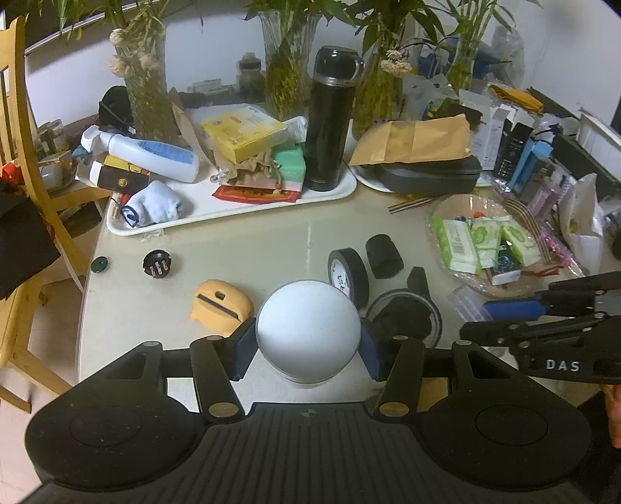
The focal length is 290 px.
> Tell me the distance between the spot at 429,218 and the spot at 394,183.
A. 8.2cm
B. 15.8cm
A
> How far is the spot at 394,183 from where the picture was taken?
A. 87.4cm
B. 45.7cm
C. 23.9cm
B
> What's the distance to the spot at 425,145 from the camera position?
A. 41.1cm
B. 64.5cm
A
